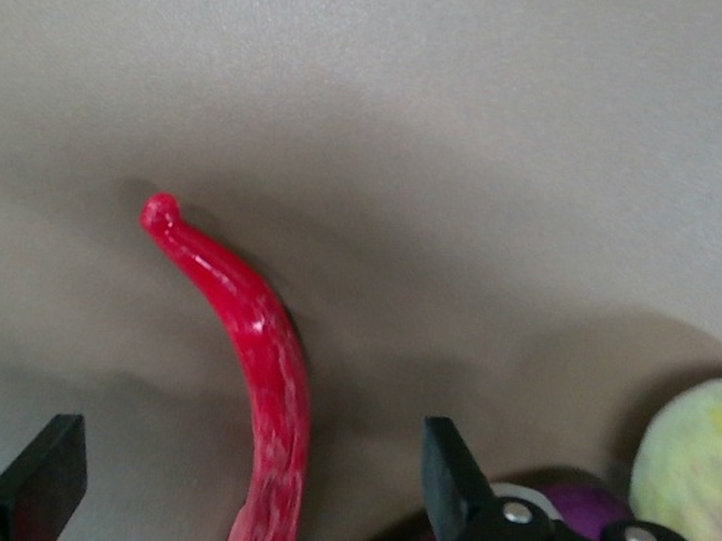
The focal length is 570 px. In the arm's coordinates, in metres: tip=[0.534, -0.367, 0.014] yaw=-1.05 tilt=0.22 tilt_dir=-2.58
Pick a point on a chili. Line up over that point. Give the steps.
Chili: pixel (258, 368)
Where the gripper would land: (256, 418)
Error right in the picture ~ 0.001 m
Error up in the picture ~ 0.016 m
Picture right, in the arm's axes = (cos(yaw), sin(yaw)) = (cos(-1.05), sin(-1.05)) = (0.498, -0.867)
Picture up, in the arm's axes = (-sin(yaw), cos(yaw)) = (0.867, 0.498)
Move = error right * picture right + error up * picture up = 0.001 * (0.498, -0.867) + 0.016 * (0.867, 0.498) = (0.014, 0.007) m
Target = tip + move = (0.534, -0.367) + (0.014, 0.007) = (0.548, -0.360) m
Distance to move = sqrt(0.014**2 + 0.007**2) = 0.016 m
Lined up to begin with (within 0.02 m)? 0.016 < 0.02, so yes
